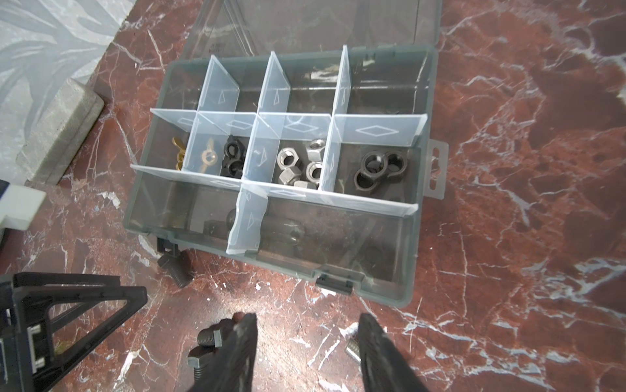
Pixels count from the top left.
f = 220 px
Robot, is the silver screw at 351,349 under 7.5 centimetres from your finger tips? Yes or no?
No

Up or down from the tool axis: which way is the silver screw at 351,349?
Down

